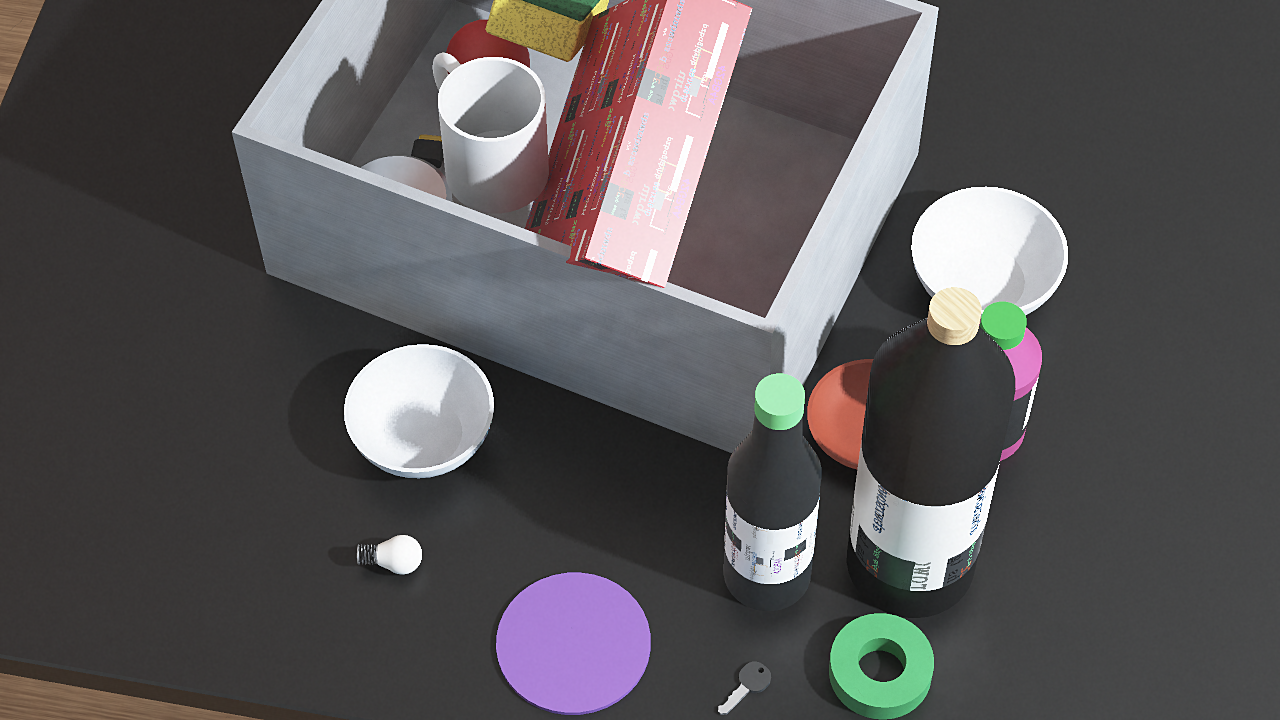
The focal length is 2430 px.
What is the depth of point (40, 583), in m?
1.664
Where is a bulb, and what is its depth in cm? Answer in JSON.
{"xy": [392, 554], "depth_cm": 164.5}
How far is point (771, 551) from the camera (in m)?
1.574
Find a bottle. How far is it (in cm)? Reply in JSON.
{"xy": [772, 502], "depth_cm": 152.5}
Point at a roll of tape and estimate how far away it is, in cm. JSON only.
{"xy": [893, 642], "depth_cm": 161.4}
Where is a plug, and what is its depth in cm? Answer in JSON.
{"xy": [429, 149], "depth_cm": 184.2}
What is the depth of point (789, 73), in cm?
182.7
